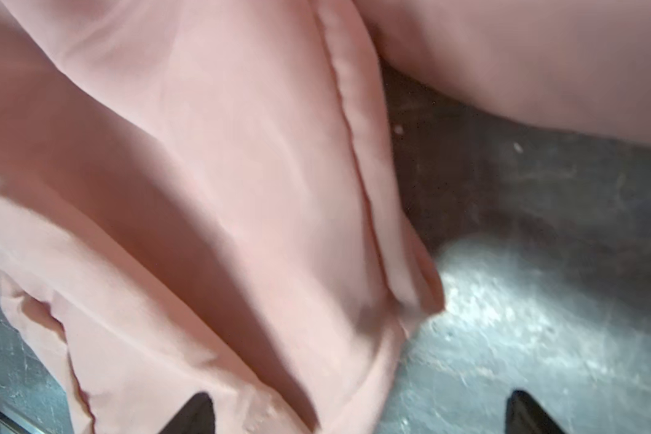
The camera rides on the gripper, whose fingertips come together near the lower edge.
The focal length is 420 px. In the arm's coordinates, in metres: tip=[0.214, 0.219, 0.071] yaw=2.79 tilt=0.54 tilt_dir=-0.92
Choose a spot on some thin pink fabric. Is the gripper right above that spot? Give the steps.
Thin pink fabric: pixel (112, 67)
Spot straight below the gripper: (406, 335)
Gap right in the image ≈ -0.098 m
Gap up in the image ≈ 0.077 m
Image right, in the arm's axes = (cos(yaw), sin(yaw)) = (cos(2.79), sin(2.79)) = (-0.939, 0.344)
Image up, in the arm's axes = (-sin(yaw), cos(yaw)) = (-0.344, -0.939)
Move = gap right × image right + gap up × image up = -0.098 × (-0.939, 0.344) + 0.077 × (-0.344, -0.939) = (0.066, -0.106) m
New position = tip + move = (0.214, 0.219) + (0.066, -0.106) = (0.280, 0.113) m
Length of the move = √(0.066² + (-0.106)²) = 0.125 m
Lined up (within 0.02 m)? 0.125 ≥ 0.02, so no
